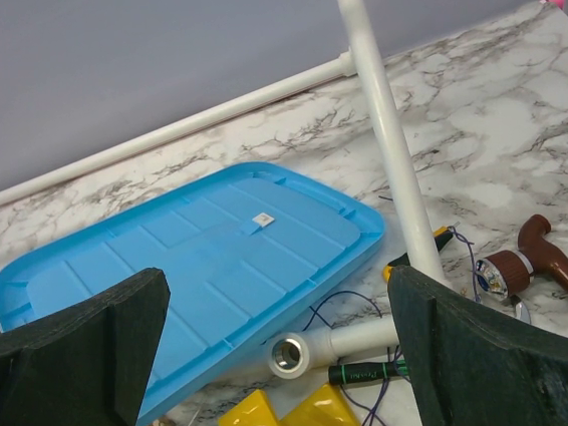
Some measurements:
Question: Which is farther away in this picture, point (475, 346) or the black pen at pixel (371, 371)? Tell me briefly.
Answer: That would be the black pen at pixel (371, 371).

Question: is the white pipe frame post at pixel (386, 152) closer than 78 centimeters to the camera
(Y/N)
Answer: Y

Question: Which lies at a shorter distance from the camera: point (531, 133) or point (152, 62)? Tell me briefly.
Answer: Pretty sure it's point (531, 133).

Question: How big is the depth gap between point (20, 193) and point (374, 223)? Tell me briefly.
Answer: The gap is 33.9 centimeters.

